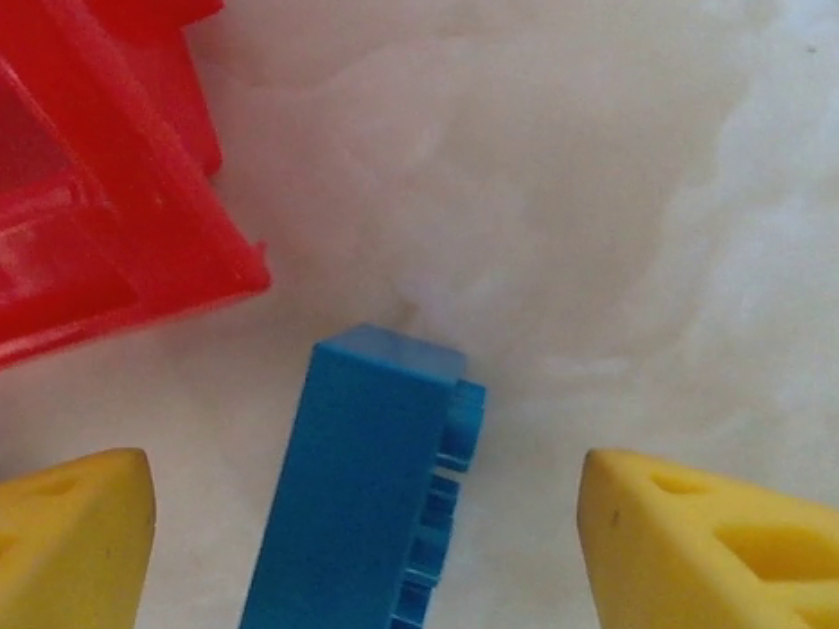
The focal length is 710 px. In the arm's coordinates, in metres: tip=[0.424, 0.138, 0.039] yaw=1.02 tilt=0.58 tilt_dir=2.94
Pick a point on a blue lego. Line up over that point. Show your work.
Blue lego: at (360, 500)
Where the gripper would land: (368, 484)
Gap right in the image ~ -0.001 m
Gap up in the image ~ -0.001 m
Image right, in the arm's axes = (cos(yaw), sin(yaw)) = (cos(1.02), sin(1.02)) = (0.523, 0.852)
Image up, in the arm's axes = (-sin(yaw), cos(yaw)) = (-0.852, 0.523)
Move = gap right * image right + gap up * image up = -0.001 * (0.523, 0.852) + (-0.001) * (-0.852, 0.523) = (0.000, -0.001) m
Goal = tip + move = (0.424, 0.138) + (0.000, -0.001) = (0.424, 0.137) m
Distance to move = sqrt(0.000**2 + (-0.001)**2) = 0.001 m
Lined up before the move (within 0.02 m)? 0.001 < 0.02, so yes
